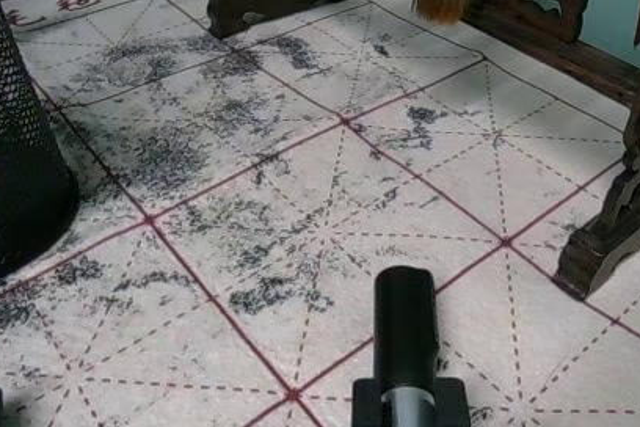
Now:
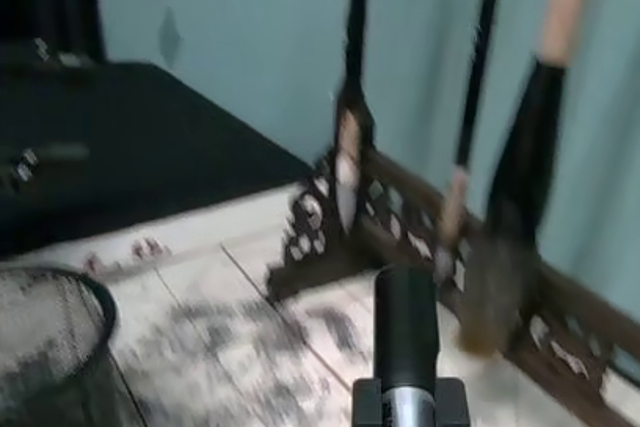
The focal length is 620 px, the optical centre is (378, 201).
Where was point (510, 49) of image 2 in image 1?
out of view
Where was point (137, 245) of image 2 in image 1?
[63, 0]
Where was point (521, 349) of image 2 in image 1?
[487, 9]
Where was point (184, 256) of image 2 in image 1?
[117, 4]
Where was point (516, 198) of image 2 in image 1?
out of view
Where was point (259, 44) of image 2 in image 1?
out of view
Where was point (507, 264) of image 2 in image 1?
out of view
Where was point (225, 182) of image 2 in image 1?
out of view
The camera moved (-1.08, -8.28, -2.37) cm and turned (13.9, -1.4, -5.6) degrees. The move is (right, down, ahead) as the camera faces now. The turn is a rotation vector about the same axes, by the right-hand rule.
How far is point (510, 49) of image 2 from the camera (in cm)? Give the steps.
Match in image 1: out of view, so can't triangulate
Depth ≈ 39.7 cm
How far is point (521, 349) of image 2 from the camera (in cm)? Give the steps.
Match in image 1: (487, 9)
Lens distortion: small
Without the rotation = (487, 9) rotated by (-13.9, 1.4, 5.6) degrees = (508, 176)
Parallax in y = 176 - 349 = -173 px
Pixels from centre = 176 - 201 = -25 px
Depth = (focal length * move down - pixels from centre * move ahead) / parallax = (620 * (-8.28) - (-25) * (-2.37)) / (-173) = (-5133.6 - 59.25) / (-173) = -5192.85 / (-173) = 30.0 cm
